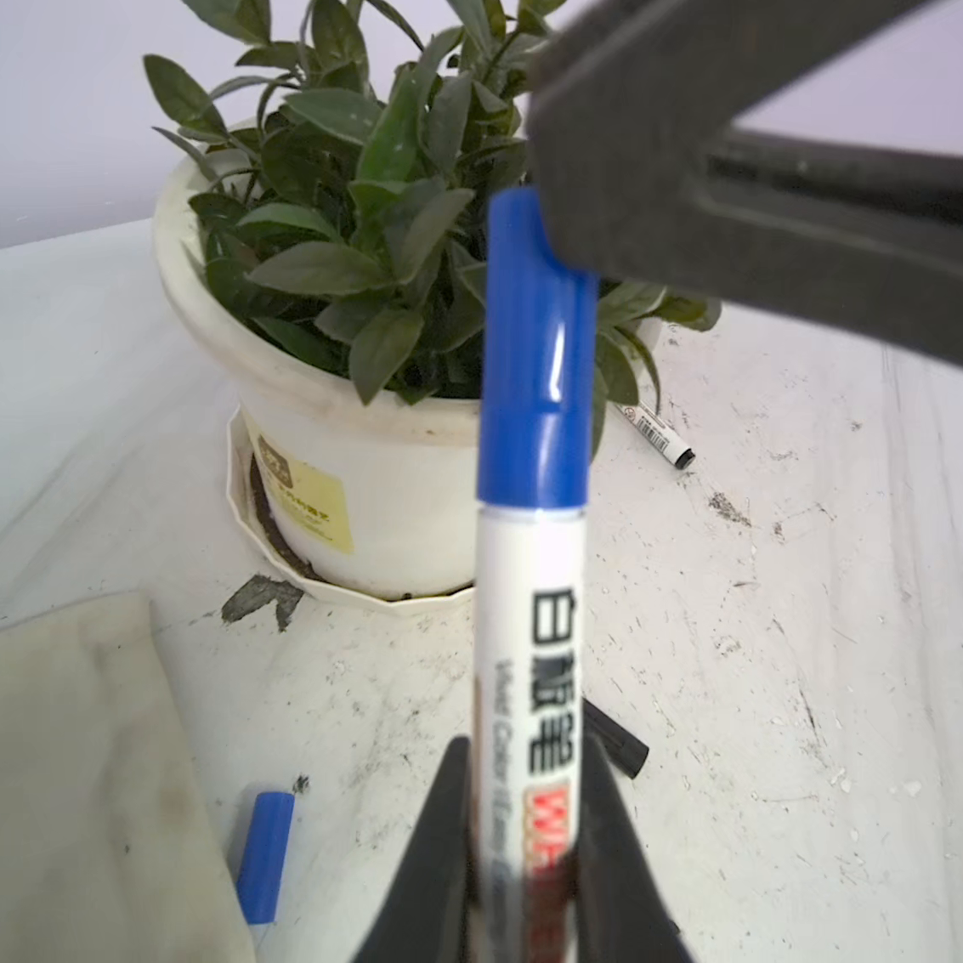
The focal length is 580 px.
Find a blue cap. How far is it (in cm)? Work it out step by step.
Location: (542, 298)
Edges: (486, 346), (594, 351)
Apparent size = sqrt((594 - 486)^2 + (351 - 346)^2) = 108 px
Real size ≈ 1.2 cm
Depth = focal length * real size / apparent size = 580 * 1.2 / 108 = 6.4 cm
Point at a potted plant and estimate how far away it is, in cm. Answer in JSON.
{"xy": [383, 280], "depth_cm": 12.3}
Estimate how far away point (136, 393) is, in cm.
29.7
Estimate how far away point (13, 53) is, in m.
0.30
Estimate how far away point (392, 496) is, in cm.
18.9
